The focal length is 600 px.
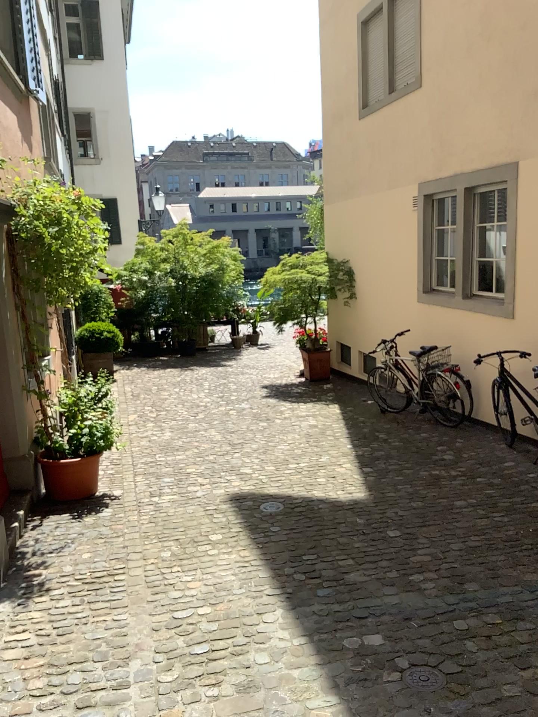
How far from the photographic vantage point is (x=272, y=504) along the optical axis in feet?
15.2

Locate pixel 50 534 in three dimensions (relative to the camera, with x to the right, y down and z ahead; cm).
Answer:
(-154, 126, 421)

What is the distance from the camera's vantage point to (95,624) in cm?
313

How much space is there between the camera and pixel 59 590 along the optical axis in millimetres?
3473

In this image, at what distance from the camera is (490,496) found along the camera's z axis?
4.64m

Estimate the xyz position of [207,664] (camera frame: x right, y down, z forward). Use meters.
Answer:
(-0.29, 1.43, 2.78)

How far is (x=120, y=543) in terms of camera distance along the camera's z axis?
403 centimetres

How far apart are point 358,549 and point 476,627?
1.02m

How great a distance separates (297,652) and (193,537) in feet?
4.63

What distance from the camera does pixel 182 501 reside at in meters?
4.68

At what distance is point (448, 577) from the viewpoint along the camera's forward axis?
348 cm

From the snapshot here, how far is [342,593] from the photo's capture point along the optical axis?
131 inches

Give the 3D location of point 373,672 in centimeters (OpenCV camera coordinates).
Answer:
(46, 141, 267)

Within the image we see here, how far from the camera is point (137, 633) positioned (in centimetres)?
305
